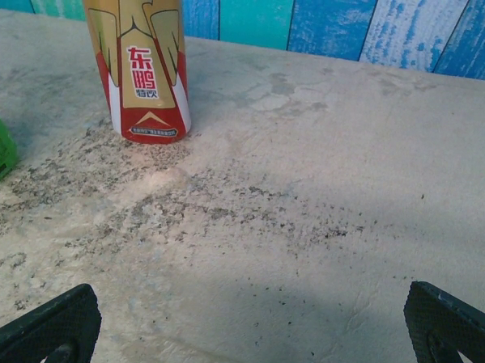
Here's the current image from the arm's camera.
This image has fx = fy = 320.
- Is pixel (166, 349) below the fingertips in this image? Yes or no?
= Yes.
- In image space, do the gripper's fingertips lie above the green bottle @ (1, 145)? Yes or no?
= No.
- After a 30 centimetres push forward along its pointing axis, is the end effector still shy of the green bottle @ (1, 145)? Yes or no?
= No.
